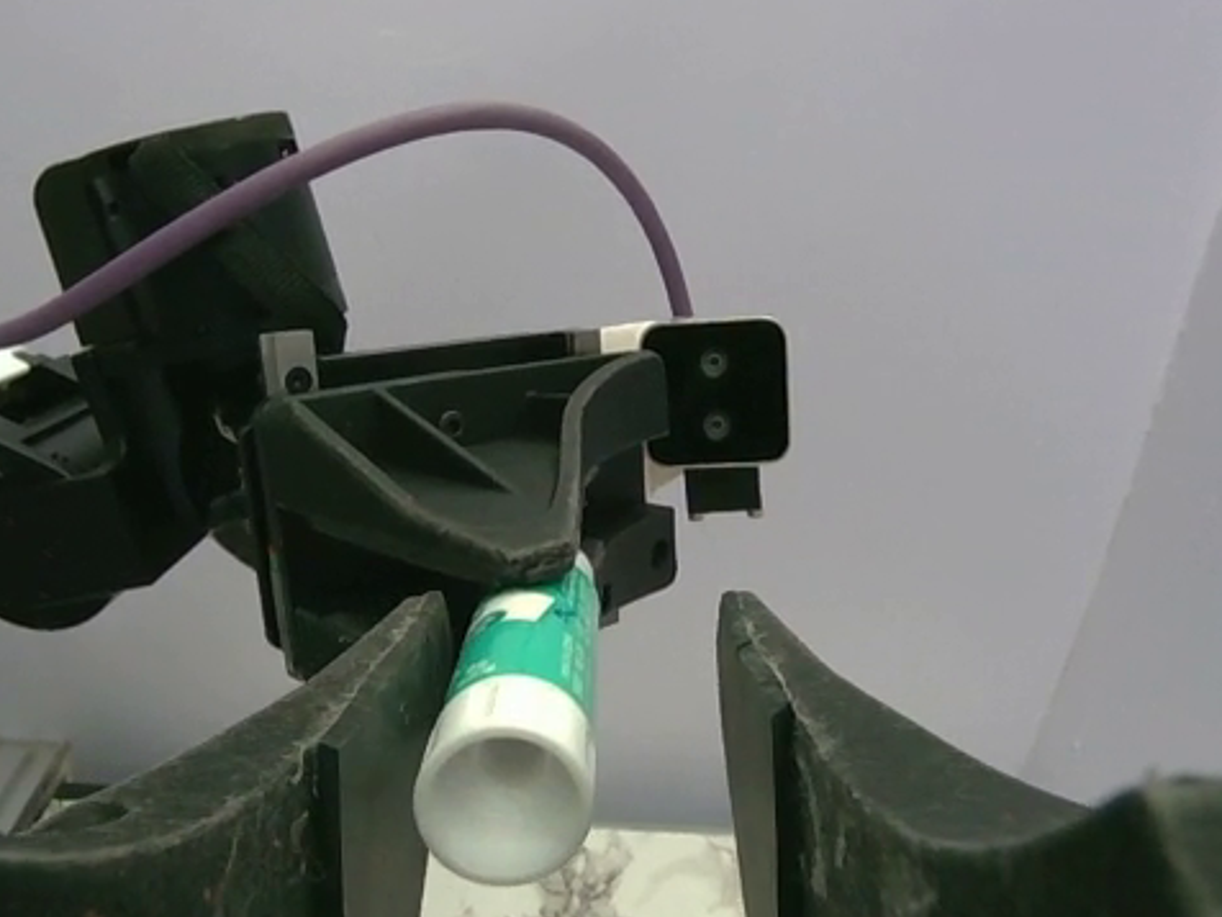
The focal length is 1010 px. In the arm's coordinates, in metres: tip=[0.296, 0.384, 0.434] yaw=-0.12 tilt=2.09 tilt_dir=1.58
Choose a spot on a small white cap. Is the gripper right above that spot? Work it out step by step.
Small white cap: at (507, 774)
Spot straight below the gripper: (582, 616)
Offset right in the image ≈ -0.007 m
Offset up in the image ≈ -0.044 m
Image right, in the arm's axes = (cos(yaw), sin(yaw)) = (cos(-0.12), sin(-0.12)) = (0.993, -0.120)
Image up, in the arm's axes = (-sin(yaw), cos(yaw)) = (0.120, 0.993)
Move = offset right · image right + offset up · image up = -0.007 · (0.993, -0.120) + (-0.044) · (0.120, 0.993) = (-0.012, -0.043) m
New position = tip + move = (0.296, 0.384) + (-0.012, -0.043) = (0.284, 0.341) m
Distance to move = √((-0.012)² + (-0.043)²) = 0.045 m
Lined up (within 0.02 m)? 0.045 ≥ 0.02, so no
